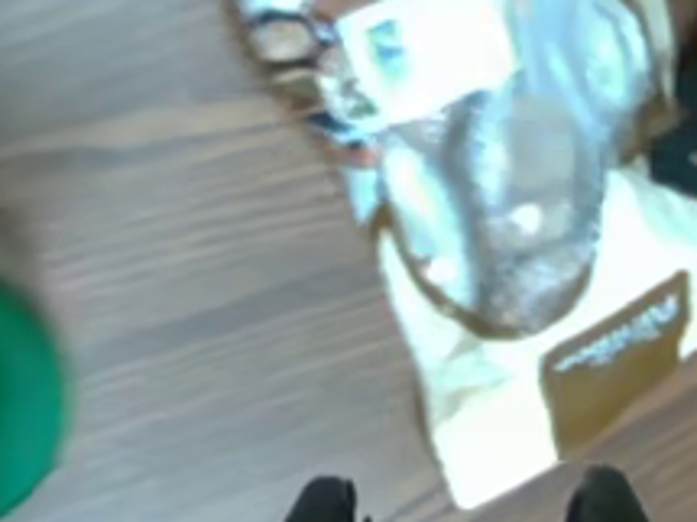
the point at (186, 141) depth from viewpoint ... 352 mm
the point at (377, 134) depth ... 355 mm
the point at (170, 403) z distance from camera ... 373 mm
